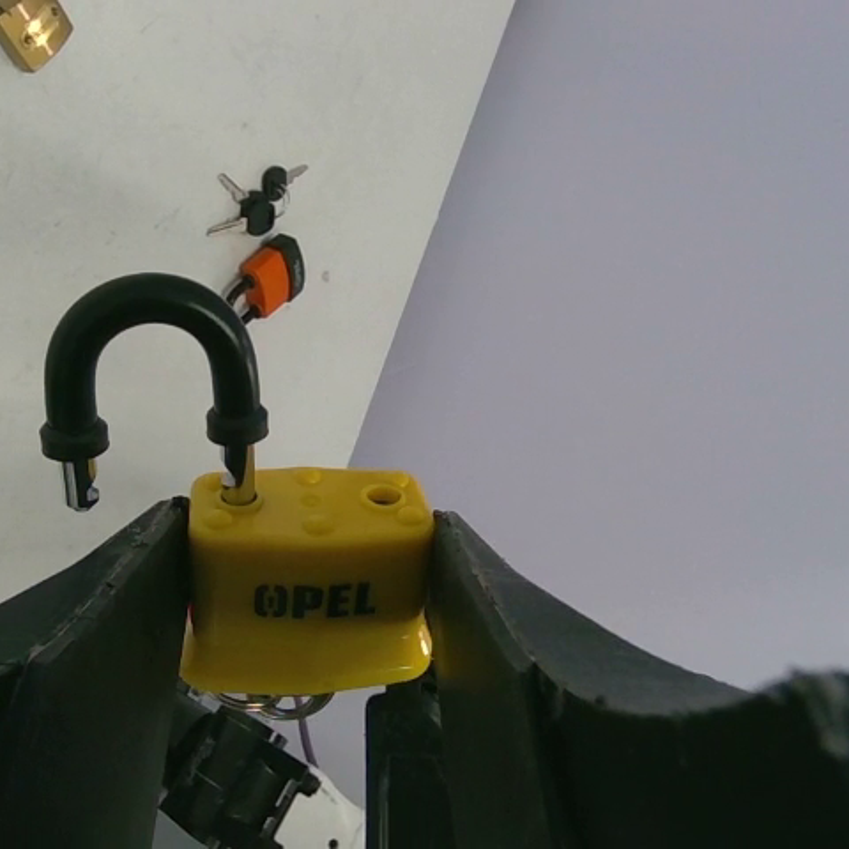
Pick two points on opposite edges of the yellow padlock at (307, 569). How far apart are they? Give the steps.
Physical span: about 4.2 cm
Edges: (306, 694), (309, 470)
Span in the image = sqrt((309 - 306)^2 + (694 - 470)^2) = 224 px
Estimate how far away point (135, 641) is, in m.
0.103
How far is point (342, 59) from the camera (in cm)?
53.1
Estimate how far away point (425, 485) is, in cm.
81.4
